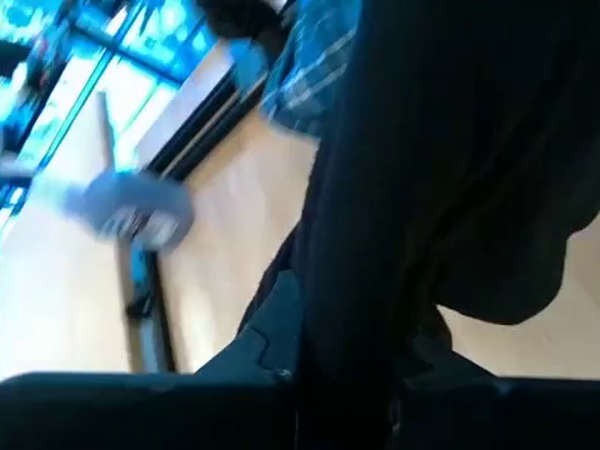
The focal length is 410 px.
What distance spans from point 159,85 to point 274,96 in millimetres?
1893

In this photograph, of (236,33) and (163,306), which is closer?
(236,33)

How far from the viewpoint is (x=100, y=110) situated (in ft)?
2.69

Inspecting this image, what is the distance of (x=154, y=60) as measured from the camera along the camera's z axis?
1.91 meters

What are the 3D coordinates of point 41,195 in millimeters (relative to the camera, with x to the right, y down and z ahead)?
(-314, -36, 471)

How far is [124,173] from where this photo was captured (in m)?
0.52

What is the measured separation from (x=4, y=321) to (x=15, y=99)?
1.03 m

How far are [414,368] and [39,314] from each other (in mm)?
1065

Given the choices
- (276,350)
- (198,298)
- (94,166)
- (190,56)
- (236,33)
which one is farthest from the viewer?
(190,56)

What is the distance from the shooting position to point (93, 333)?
2.290 feet

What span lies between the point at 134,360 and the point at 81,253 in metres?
0.32

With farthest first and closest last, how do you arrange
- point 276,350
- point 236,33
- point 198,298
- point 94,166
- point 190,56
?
point 190,56
point 94,166
point 198,298
point 236,33
point 276,350

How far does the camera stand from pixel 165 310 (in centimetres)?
59.4

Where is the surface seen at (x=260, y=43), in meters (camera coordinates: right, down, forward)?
(-0.046, -0.208, 0.461)

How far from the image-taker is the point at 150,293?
59.7 cm

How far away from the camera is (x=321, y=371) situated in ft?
0.24

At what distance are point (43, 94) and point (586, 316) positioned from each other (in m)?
1.70

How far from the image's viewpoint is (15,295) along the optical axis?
1051mm

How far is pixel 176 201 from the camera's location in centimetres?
56.3

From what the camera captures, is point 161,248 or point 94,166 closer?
point 161,248

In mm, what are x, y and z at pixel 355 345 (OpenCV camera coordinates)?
(10, 22, 73)

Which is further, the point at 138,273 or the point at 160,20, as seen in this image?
the point at 160,20

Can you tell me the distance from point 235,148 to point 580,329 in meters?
0.43
